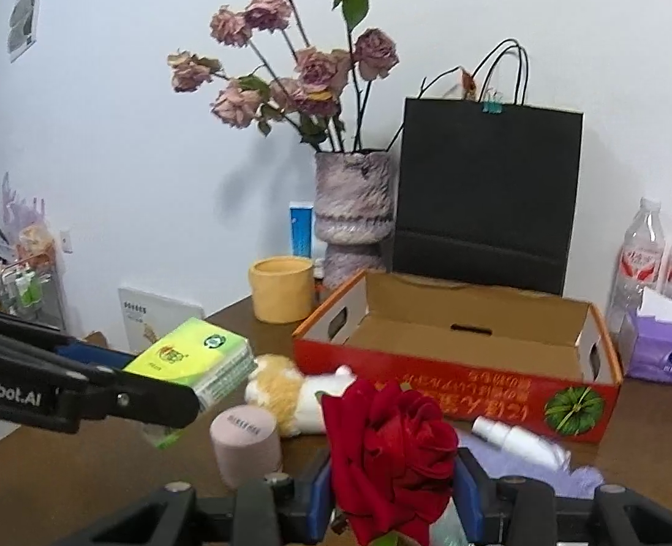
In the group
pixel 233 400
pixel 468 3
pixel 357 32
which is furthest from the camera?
pixel 357 32

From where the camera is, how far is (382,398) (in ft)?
0.426

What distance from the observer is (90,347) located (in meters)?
0.203

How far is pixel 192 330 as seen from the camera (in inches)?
8.82

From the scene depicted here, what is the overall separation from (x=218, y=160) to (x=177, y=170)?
0.499 ft

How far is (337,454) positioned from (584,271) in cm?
65.6

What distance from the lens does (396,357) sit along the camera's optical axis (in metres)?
0.427

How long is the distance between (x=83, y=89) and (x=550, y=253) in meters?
1.449

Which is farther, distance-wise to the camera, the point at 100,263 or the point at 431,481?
the point at 100,263

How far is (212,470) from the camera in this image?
1.205 feet

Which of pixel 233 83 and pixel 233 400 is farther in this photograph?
pixel 233 83

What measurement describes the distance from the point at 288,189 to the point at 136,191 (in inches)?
21.80

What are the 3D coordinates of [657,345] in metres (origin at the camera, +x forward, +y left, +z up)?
(0.460, -0.398, -0.077)

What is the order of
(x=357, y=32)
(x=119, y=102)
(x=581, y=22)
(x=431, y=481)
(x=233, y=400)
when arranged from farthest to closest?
(x=119, y=102), (x=357, y=32), (x=581, y=22), (x=233, y=400), (x=431, y=481)

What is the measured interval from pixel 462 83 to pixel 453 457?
0.662 metres

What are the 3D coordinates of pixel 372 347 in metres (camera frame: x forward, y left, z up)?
(0.584, -0.046, -0.096)

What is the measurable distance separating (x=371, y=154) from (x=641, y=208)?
0.411 metres

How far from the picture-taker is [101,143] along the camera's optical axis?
1.250 metres

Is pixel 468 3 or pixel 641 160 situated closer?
pixel 641 160

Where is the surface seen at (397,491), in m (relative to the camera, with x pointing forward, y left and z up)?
(0.118, -0.017, -0.062)

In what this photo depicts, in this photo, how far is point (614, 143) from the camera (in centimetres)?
57.2

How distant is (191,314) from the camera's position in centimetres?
118.1

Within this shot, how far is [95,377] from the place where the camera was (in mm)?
146
